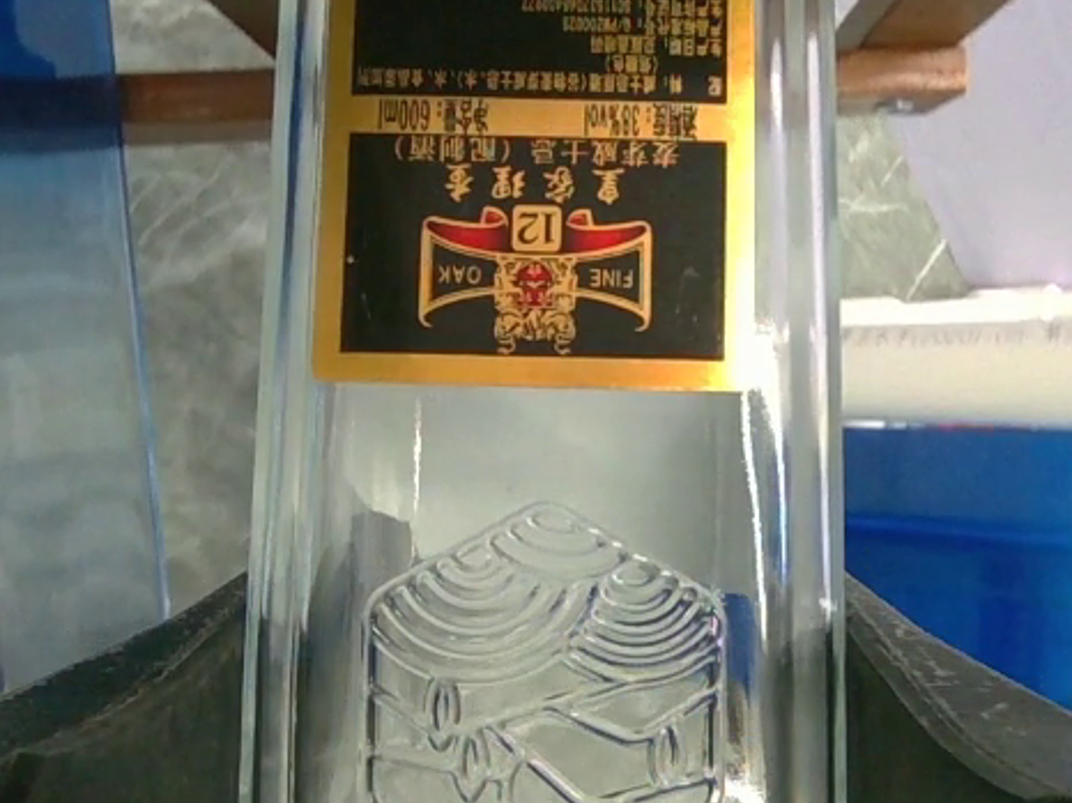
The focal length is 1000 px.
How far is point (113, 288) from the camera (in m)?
0.162
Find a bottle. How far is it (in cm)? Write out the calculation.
Position in the image: (544, 769)
Endpoints: (261, 436), (834, 430)
Span in pixels = sqrt((834 - 261)^2 + (436 - 430)^2) = 573 px
Physical span: about 6.0 cm
Depth = focal length * physical span / span in pixels = 1000 * 6.0 / 573 = 10.5 cm
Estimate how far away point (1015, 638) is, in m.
0.234
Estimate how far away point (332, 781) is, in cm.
9.8
